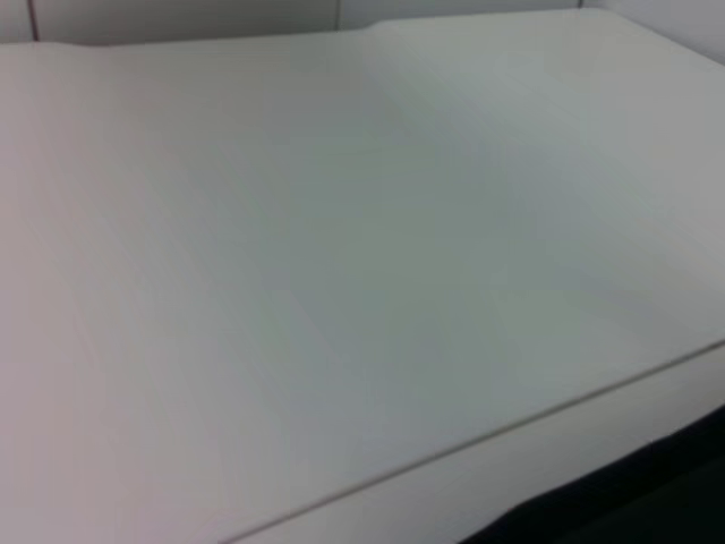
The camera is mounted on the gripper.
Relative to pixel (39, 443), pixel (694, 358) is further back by 0.107 meters.
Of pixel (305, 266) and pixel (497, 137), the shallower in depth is pixel (305, 266).
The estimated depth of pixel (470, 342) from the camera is 0.426 meters.
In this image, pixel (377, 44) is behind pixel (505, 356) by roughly 0.372 meters.
